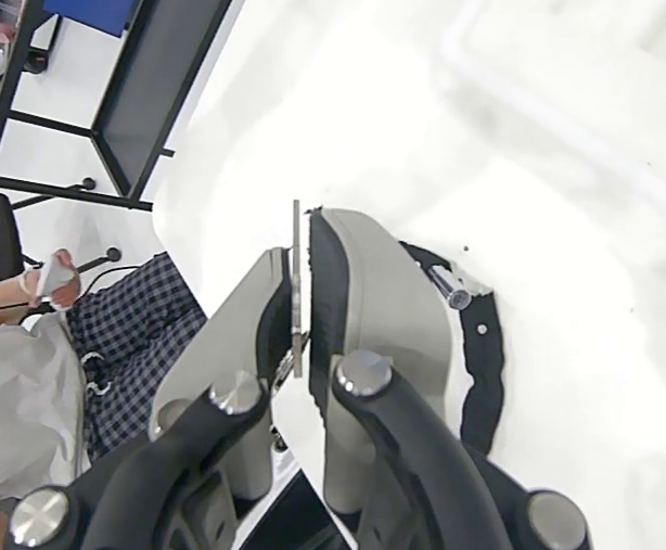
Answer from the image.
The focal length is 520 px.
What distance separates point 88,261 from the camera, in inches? 89.3in
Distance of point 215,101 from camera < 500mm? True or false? False
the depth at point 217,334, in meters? 0.100m
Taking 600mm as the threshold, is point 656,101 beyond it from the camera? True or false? False
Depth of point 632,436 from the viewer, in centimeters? 36.0cm
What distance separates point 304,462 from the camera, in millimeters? 555mm
